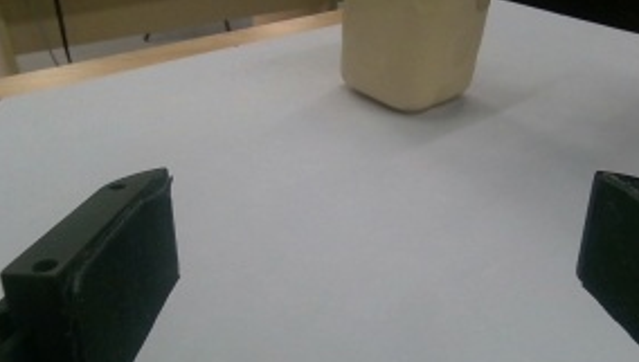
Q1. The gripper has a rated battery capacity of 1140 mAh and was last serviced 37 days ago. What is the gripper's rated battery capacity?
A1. The gripper's rated battery capacity is 1140 mAh.

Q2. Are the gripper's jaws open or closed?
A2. Open

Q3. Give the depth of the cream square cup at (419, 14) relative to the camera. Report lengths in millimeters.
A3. 306 mm

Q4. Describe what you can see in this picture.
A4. A cream container with a squarish base stands on a white surface with a wooden edge behind it, and two dark gripper fingers show at the sides.

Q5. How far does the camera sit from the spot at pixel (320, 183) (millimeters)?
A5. 276 mm

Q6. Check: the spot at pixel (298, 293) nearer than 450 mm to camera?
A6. yes

